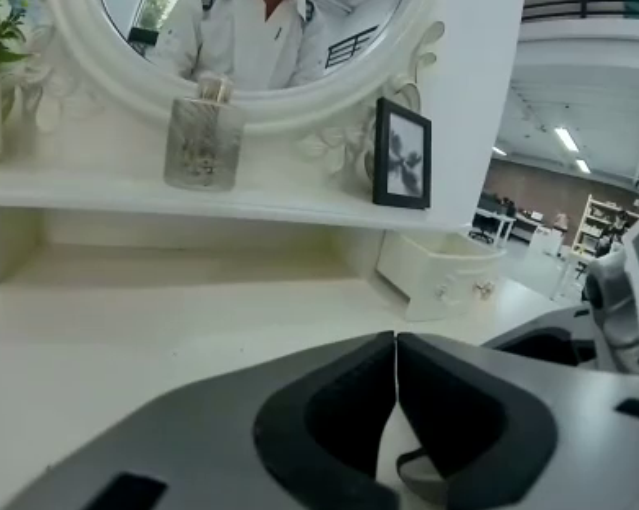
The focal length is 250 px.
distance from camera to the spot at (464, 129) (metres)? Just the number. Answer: 0.448
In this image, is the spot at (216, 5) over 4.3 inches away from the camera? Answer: Yes.
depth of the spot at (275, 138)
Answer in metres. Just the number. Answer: 0.286
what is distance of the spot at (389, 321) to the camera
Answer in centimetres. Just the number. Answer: 24.3
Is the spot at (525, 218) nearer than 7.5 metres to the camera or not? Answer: Yes.
